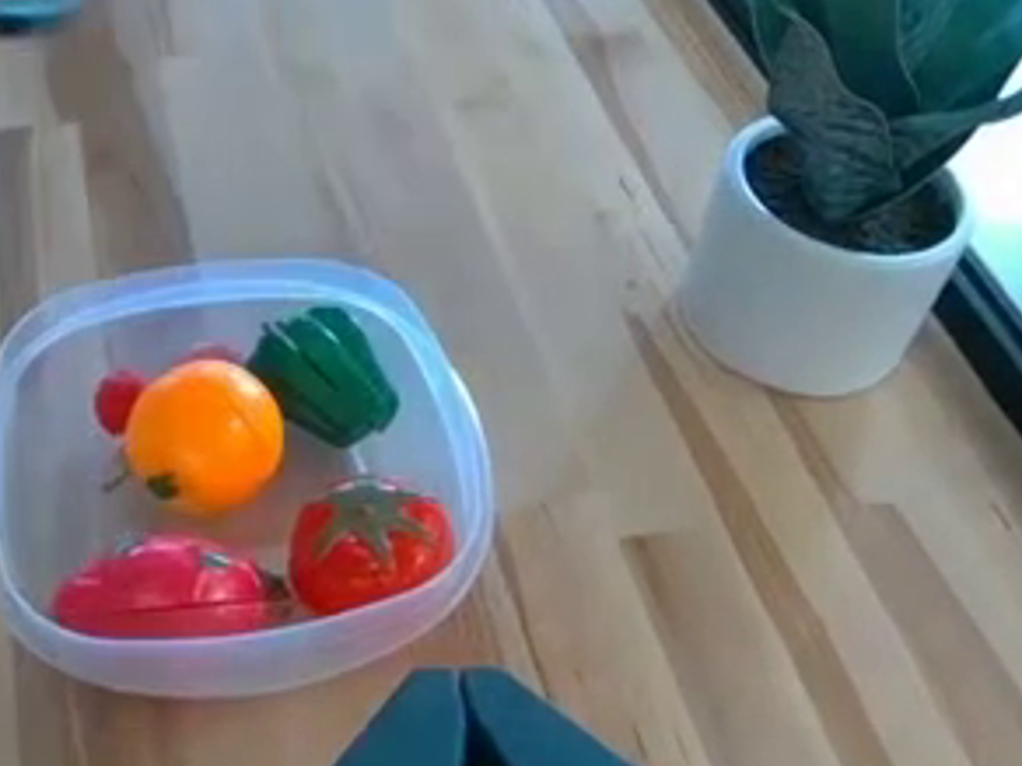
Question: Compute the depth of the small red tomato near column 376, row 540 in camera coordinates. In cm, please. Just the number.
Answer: 38.0

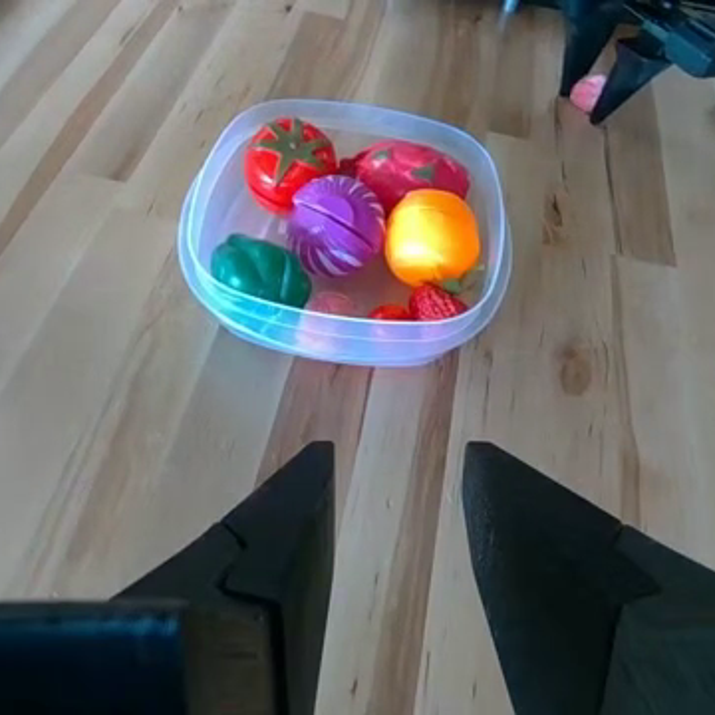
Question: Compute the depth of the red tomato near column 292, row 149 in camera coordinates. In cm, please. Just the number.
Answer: 35.3

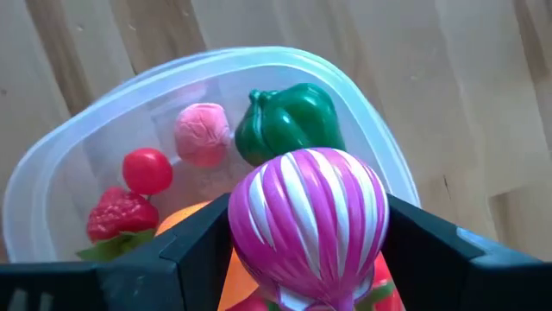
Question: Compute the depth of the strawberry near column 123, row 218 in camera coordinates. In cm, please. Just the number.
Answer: 13.2

